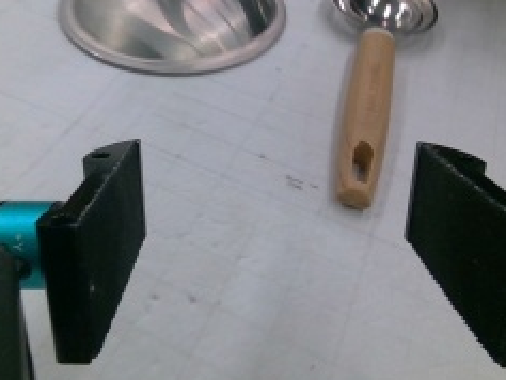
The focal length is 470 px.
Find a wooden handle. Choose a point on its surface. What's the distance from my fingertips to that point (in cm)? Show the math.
Where the fingertips would meet: pixel (272, 182), depth ≈ 11.4 cm
Wooden handle: pixel (366, 114), depth ≈ 23.4 cm
Forward = object depth − fingertip depth = 23.4 − 11.4 = 12.0 cm
Right of the fingertips ≈ 5.8 cm
Down from the fingertips ≈ -2.6 cm
Distance = √(forward² + right² + down²) = √(12.0² + 5.8² + (-2.6)²) = 13.6 cm
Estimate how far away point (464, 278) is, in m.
0.085
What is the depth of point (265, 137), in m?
0.240
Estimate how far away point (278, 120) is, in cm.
25.0
